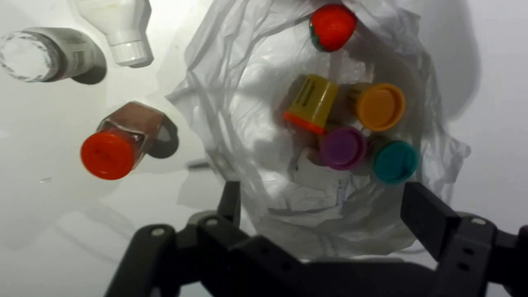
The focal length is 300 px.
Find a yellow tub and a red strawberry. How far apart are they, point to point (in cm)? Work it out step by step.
Yellow tub: at (314, 101), depth ≈ 32.8 cm
Red strawberry: at (334, 26), depth ≈ 30.1 cm
Gap across the image ≈ 7.2 cm
Depth gap = 32.8 - 30.1 = 2.7 cm
Distance = √(gap across the image² + depth gap²) = √(7.2² + 2.7²) = 7.7 cm
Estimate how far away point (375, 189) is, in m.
0.405
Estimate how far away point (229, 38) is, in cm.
29.5
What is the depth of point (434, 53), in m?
0.362
